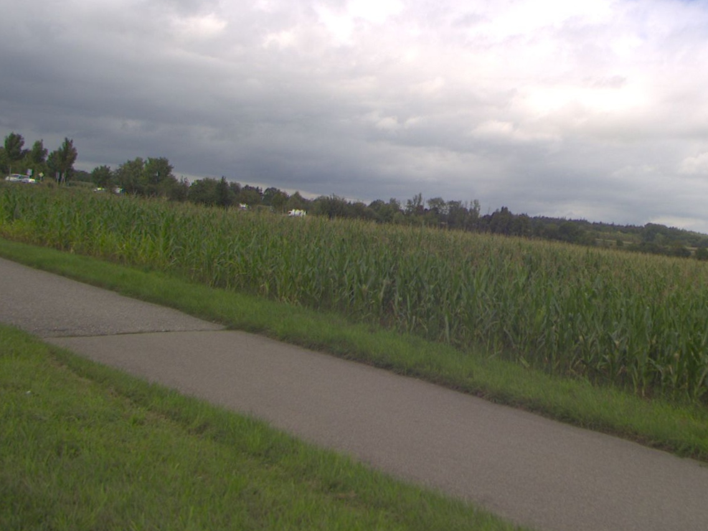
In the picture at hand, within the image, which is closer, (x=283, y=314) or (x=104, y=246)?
(x=283, y=314)

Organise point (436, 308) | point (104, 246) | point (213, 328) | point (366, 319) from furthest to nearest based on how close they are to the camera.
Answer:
point (104, 246)
point (436, 308)
point (366, 319)
point (213, 328)

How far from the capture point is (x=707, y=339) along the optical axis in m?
7.28

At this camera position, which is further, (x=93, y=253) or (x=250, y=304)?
(x=93, y=253)

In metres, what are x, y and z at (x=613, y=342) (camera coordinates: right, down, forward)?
(3.54, 1.03, 8.02)

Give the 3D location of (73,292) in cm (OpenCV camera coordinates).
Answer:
(-500, 46, 1218)

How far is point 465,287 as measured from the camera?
37.2 feet

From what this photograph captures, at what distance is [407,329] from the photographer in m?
10.5

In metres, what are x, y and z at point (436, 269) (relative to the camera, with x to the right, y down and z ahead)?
(1.72, 0.07, 12.53)

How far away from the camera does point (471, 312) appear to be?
9.52m

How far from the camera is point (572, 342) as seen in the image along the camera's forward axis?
8.55 meters

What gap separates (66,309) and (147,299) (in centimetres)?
186

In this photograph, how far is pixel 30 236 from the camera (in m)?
19.4

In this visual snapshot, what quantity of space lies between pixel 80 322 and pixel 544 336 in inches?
284

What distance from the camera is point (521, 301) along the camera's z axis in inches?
424

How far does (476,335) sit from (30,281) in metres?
8.80

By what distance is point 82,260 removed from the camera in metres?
15.5

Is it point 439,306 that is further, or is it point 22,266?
point 22,266

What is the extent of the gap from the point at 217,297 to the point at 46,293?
283 centimetres

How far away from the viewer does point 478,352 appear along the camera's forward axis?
8.85 m

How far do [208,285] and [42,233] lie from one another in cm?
763

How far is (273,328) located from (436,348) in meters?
2.65

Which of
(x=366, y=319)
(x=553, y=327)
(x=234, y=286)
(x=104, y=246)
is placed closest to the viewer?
(x=553, y=327)
